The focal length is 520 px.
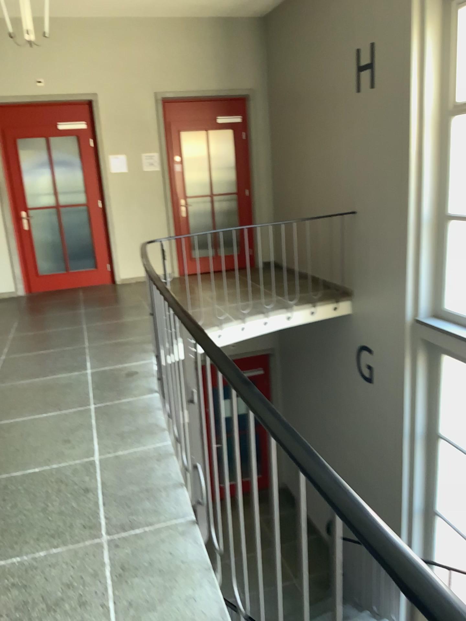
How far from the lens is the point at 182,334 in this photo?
2.05 m

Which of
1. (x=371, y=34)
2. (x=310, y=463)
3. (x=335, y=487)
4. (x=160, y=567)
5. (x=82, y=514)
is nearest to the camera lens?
(x=335, y=487)

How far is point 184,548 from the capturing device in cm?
205

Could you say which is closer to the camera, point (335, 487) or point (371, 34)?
point (335, 487)

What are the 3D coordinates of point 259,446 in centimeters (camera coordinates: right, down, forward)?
(6, 32, 122)

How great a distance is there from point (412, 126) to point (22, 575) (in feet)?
13.7

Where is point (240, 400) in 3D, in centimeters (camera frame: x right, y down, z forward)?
(2, 23, 132)

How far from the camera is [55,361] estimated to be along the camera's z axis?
14.0 feet

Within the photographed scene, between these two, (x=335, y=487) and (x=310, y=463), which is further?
(x=310, y=463)

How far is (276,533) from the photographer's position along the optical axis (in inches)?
45.6

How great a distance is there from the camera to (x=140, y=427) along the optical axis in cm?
305

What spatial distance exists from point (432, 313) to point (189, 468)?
10.6ft

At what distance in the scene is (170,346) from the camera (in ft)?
7.32

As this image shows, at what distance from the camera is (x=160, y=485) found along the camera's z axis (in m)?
2.46

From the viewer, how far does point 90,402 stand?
3430 millimetres

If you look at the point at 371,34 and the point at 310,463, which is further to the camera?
the point at 371,34

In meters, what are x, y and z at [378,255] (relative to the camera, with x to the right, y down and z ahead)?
(1.37, -0.51, 4.95)

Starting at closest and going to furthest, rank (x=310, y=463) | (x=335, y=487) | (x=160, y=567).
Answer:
(x=335, y=487) < (x=310, y=463) < (x=160, y=567)

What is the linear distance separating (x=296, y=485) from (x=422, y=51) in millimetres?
4269

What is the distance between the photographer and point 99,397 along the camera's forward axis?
3.50m

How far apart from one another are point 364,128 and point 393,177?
0.64m

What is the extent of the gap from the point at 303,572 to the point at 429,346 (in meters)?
3.94

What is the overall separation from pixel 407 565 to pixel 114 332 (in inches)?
176
